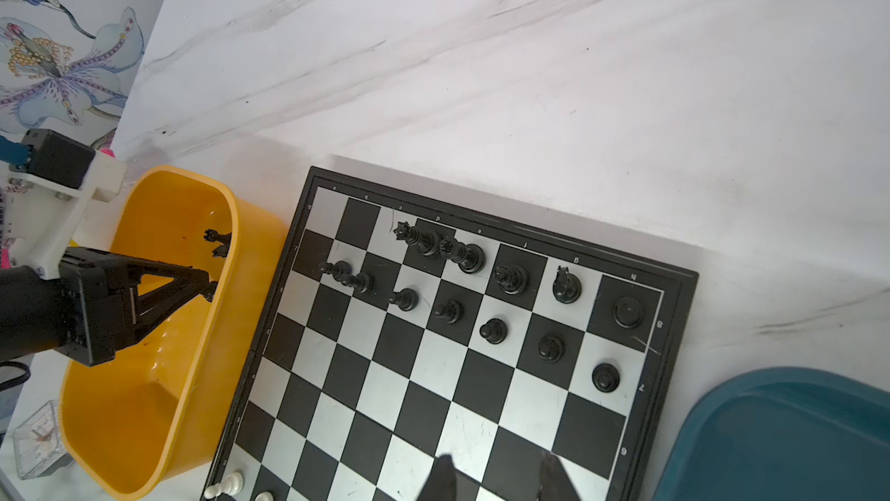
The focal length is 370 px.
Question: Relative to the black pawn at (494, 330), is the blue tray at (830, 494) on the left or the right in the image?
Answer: right

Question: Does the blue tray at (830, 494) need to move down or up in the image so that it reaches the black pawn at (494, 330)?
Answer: up

